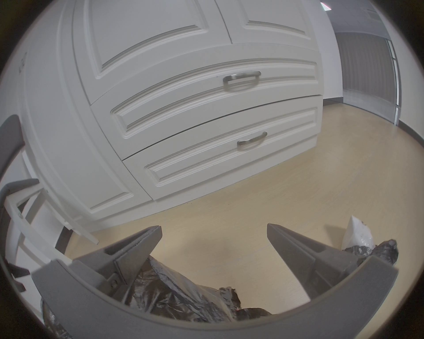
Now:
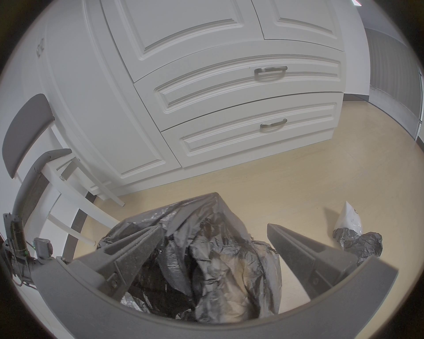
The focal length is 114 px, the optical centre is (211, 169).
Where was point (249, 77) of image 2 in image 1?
[218, 87]
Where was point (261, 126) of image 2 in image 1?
[238, 143]
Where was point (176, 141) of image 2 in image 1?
[141, 170]
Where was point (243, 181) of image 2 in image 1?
[226, 209]
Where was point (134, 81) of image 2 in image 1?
[91, 103]
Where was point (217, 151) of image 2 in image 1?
[191, 177]
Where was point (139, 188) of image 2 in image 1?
[112, 224]
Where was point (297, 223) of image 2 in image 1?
hidden
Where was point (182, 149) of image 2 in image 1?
[150, 179]
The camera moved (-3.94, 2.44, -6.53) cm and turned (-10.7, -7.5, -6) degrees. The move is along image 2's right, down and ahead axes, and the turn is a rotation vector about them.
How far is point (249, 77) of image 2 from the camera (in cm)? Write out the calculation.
Match in image 1: (218, 87)
Lens distortion: too large to triangulate
Estimated depth: about 26.8 cm
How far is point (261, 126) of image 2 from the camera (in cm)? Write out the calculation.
Match in image 1: (238, 143)
Lens distortion: too large to triangulate
Estimated depth: about 37.7 cm
